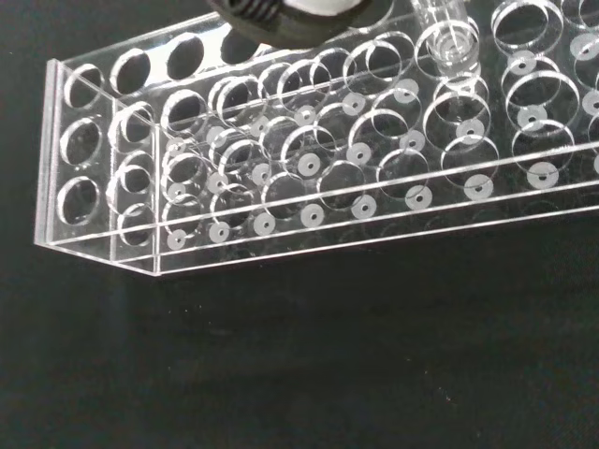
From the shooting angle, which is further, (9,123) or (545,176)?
(9,123)

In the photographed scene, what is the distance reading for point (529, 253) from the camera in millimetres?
227

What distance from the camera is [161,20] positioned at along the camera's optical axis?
327 mm

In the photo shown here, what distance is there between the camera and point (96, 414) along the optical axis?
284 millimetres

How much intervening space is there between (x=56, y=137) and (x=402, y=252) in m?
0.15

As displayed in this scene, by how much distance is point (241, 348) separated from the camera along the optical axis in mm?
263

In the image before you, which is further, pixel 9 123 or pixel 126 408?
pixel 9 123

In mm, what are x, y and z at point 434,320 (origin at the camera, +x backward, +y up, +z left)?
(-234, -39, -54)

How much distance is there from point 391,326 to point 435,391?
30 mm

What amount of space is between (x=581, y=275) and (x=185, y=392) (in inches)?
7.00

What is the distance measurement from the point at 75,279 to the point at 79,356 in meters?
0.04

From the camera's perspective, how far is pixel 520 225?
230 millimetres

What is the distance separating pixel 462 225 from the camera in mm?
238

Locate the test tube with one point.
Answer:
(448, 38)

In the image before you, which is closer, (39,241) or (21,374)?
(39,241)

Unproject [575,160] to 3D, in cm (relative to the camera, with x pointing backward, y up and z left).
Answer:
(-22.1, 2.5, -10.5)

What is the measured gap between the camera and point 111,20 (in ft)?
1.12

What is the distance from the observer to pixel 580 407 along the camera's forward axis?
208 mm
